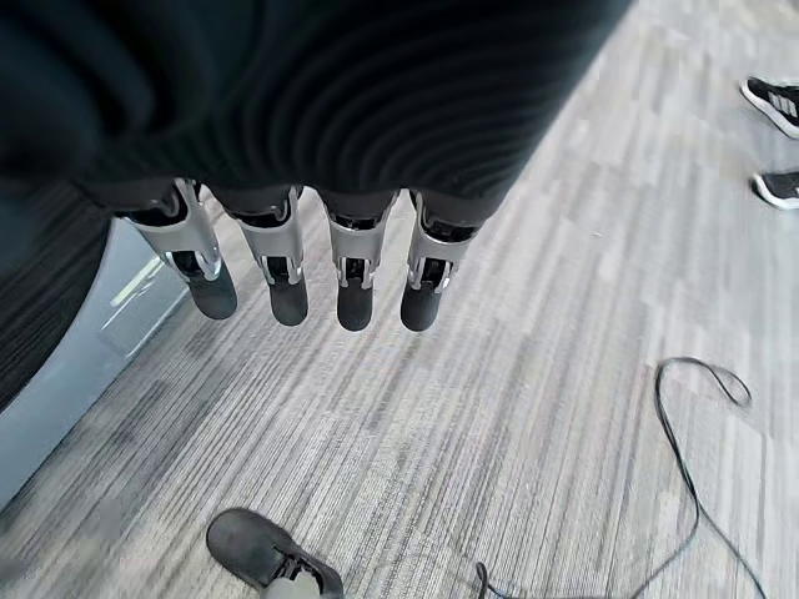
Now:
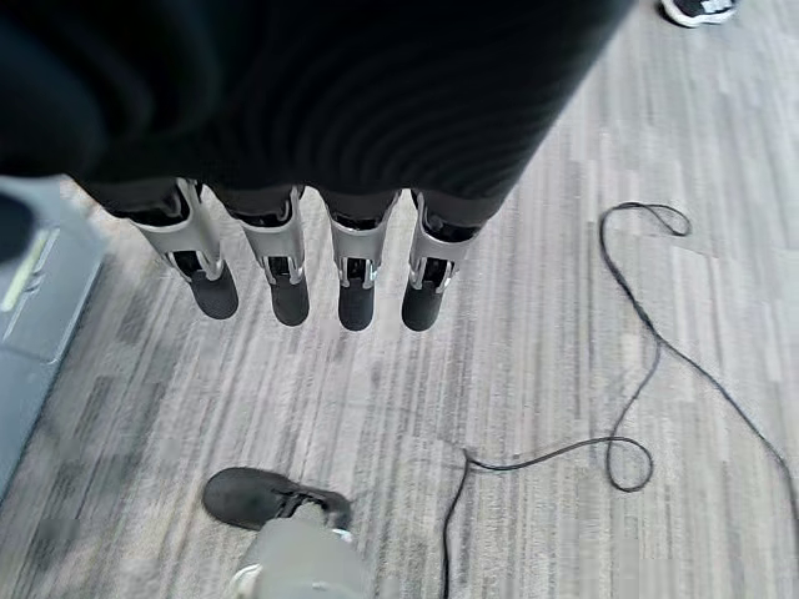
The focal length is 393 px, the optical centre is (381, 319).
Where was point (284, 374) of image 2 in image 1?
[317, 429]
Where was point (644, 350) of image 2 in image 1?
[681, 515]
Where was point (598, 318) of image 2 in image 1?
[639, 467]
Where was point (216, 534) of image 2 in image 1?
[208, 573]
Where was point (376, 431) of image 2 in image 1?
[388, 516]
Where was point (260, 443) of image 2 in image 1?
[275, 491]
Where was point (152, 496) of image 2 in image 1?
[164, 511]
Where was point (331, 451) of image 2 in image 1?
[339, 521]
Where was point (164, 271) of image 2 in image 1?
[244, 303]
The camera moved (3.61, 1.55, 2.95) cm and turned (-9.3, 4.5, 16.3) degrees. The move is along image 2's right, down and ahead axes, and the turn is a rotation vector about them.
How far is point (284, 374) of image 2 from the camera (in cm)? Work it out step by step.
Match in image 1: (317, 429)
Lens distortion: small
With the camera's turn undone = (317, 429) rotated by (9.3, -4.5, -16.3) degrees = (312, 382)
Disparity in x = 312 − 284 = 28 px
Pixels from centre = 312 − 381 = -69 px
Depth = (focal length × move right − pixels from centre × move ahead) ÷ disparity = (393 × 3.61 − (-69) × 2.95) ÷ 28 = (1418.73 − (-203.55)) ÷ 28 = 1622.28 ÷ 28 = 57.9 cm
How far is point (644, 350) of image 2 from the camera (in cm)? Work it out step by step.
Match in image 1: (681, 515)
Lens distortion: small
With the camera's turn undone = (681, 515) rotated by (9.3, -4.5, -16.3) degrees = (652, 357)
Disparity in x = 652 − 644 = 8 px, too small to triangulate
Estimated depth ≈ 69.1 cm
